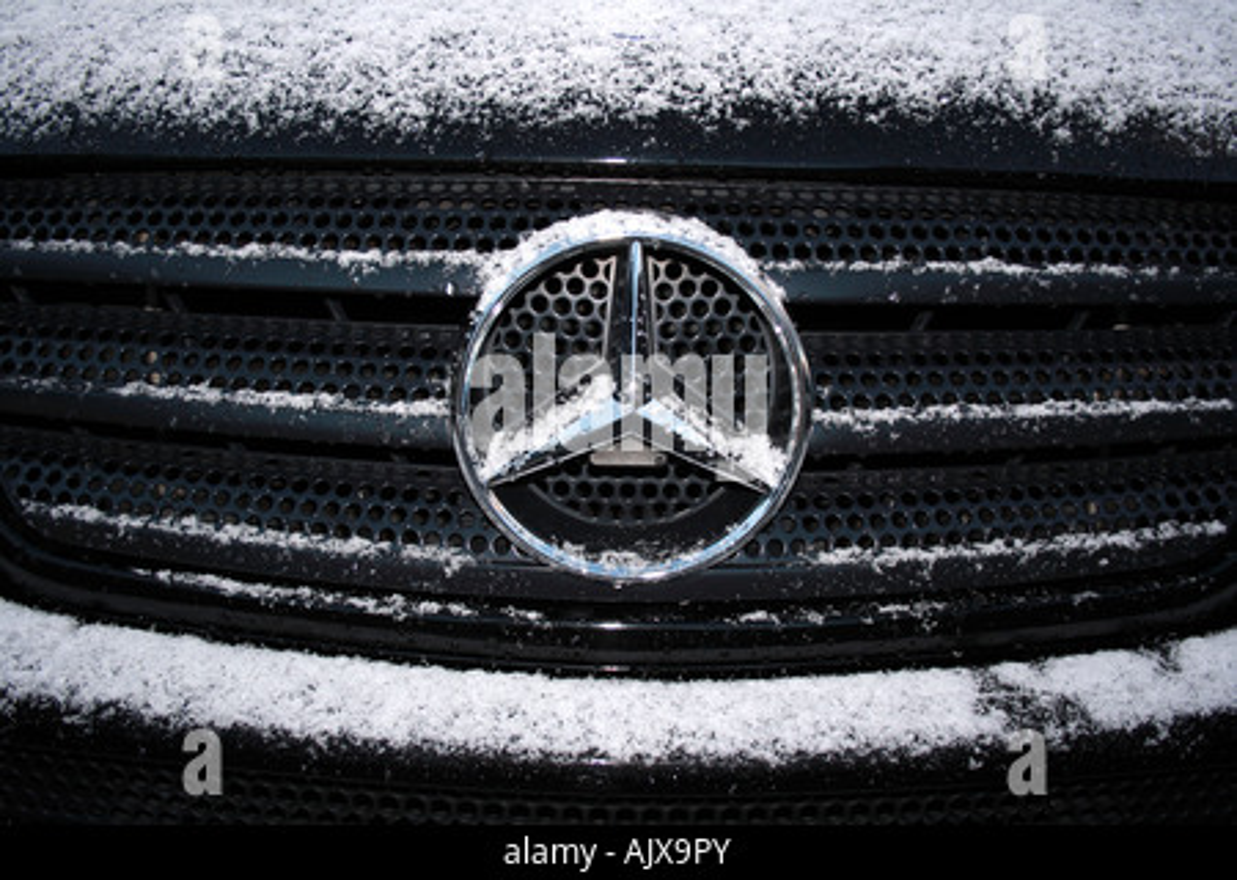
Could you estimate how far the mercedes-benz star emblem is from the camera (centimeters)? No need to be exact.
65cm

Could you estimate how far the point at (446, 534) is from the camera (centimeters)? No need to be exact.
72cm

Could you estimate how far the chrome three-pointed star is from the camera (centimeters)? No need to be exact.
65cm

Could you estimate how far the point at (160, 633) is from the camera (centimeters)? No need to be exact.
74cm

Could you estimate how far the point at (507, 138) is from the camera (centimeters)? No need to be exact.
68cm

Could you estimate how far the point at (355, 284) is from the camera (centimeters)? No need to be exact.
69cm

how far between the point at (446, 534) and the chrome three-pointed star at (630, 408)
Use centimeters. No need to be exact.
15cm

